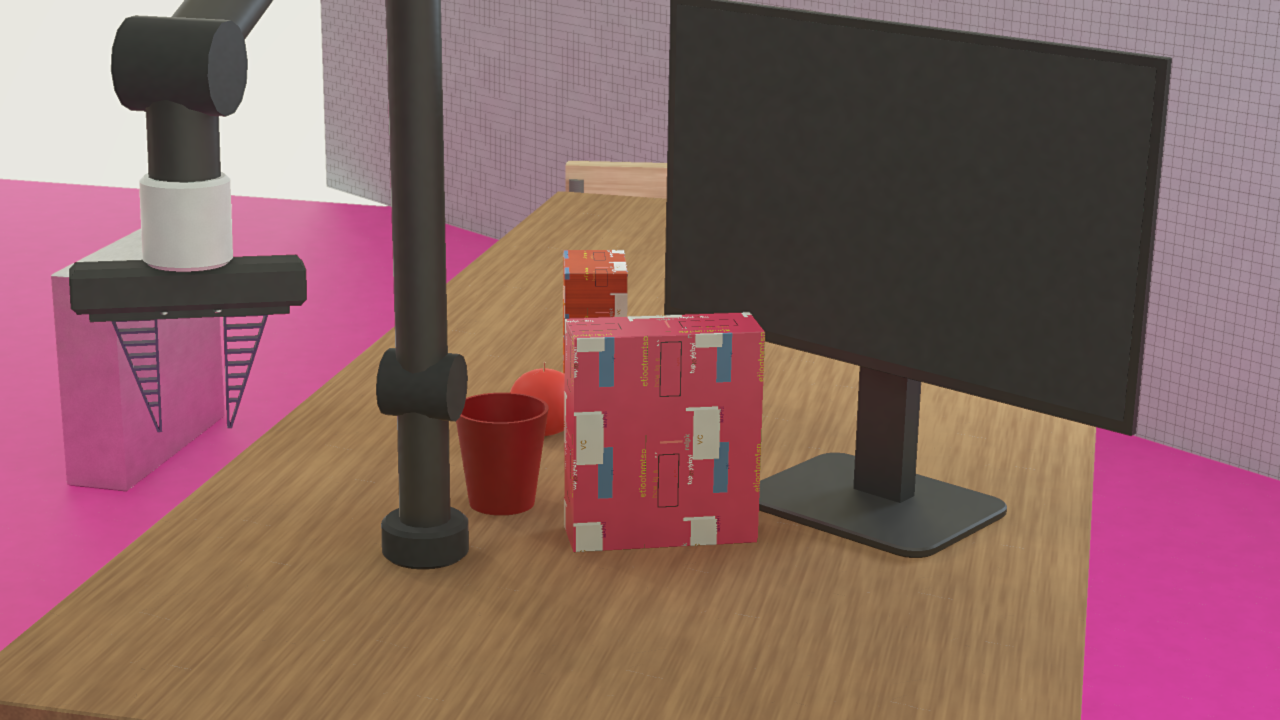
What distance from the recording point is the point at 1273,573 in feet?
13.30

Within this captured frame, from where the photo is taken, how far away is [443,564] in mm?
1806

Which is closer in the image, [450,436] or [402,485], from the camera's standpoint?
[402,485]

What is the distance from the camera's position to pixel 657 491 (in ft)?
6.05

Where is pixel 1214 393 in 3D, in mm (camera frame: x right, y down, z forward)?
(1318, 77, 4633)

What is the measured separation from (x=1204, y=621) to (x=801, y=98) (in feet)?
7.42

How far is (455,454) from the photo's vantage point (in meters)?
2.08

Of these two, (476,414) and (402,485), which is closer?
(402,485)

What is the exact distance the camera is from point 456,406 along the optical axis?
178.5 cm

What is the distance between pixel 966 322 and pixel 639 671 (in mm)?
466

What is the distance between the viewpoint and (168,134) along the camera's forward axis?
1.26m

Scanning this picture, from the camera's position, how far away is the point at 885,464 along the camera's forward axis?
6.398 feet

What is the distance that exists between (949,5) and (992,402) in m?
2.88

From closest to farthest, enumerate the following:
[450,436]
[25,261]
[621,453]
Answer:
[621,453] < [450,436] < [25,261]

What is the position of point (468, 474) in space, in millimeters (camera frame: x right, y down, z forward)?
(-164, 109, 1928)

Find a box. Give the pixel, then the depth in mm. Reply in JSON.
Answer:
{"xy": [662, 430], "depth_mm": 1825}

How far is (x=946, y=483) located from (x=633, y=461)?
0.35 meters

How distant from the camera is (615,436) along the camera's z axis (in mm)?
1819
